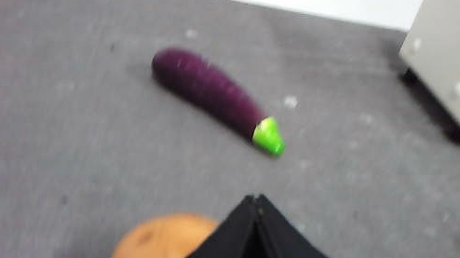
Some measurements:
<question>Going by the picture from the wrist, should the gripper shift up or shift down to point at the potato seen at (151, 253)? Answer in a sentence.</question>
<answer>Go down.</answer>
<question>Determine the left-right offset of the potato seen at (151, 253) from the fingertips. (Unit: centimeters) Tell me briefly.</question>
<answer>Roughly 5.1 centimetres to the left.</answer>
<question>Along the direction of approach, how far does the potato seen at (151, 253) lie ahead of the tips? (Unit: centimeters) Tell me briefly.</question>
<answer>The potato seen at (151, 253): 6.7 centimetres.</answer>
